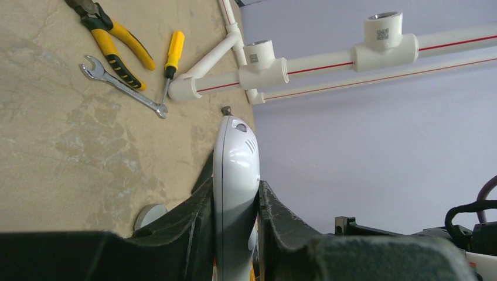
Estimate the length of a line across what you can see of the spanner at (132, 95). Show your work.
Actual span: about 11.8 cm
Edge pixels: (91, 67), (165, 118)
Apparent span = sqrt((165 - 91)^2 + (118 - 67)^2) = 90 px
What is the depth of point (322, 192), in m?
0.80
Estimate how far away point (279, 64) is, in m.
0.32
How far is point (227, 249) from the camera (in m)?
0.12
